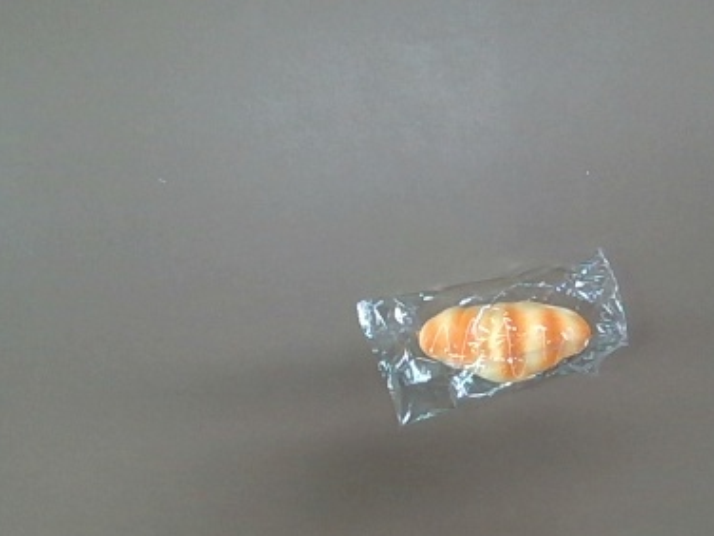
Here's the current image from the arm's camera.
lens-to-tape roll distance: not in frame
